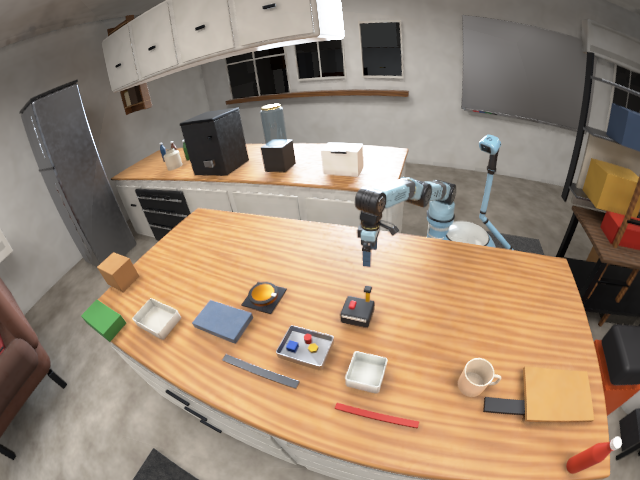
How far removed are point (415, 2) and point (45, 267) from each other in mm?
6341

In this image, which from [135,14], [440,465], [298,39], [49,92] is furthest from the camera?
[135,14]

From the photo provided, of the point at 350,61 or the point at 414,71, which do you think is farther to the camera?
the point at 350,61

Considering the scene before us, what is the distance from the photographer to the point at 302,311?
112.3cm

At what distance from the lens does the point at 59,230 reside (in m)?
2.878

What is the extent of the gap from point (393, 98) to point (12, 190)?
5550 mm

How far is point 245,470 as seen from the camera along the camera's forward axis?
1.297 m

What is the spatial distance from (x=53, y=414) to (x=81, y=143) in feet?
9.069

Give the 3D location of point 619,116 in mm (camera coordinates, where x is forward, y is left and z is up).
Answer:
(1086, -2042, 842)

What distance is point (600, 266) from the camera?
1281 millimetres

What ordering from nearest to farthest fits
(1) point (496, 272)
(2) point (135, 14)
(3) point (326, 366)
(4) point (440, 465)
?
(4) point (440, 465) < (3) point (326, 366) < (1) point (496, 272) < (2) point (135, 14)

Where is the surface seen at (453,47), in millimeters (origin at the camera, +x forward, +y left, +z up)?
(3231, -1916, 2762)

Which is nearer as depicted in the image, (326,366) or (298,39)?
(326,366)

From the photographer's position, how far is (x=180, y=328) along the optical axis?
108.6cm

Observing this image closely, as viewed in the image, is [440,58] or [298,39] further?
[440,58]

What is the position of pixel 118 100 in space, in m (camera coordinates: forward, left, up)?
(3.371, 3.107, 2.151)

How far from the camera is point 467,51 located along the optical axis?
10.283 feet

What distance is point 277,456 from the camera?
1.239 meters

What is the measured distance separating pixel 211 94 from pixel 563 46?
6250mm

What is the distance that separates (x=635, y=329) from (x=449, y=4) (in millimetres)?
4296

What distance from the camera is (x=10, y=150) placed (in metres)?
1.969

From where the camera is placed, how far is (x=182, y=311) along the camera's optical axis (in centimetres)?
116.4

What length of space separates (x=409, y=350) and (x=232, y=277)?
0.850 meters
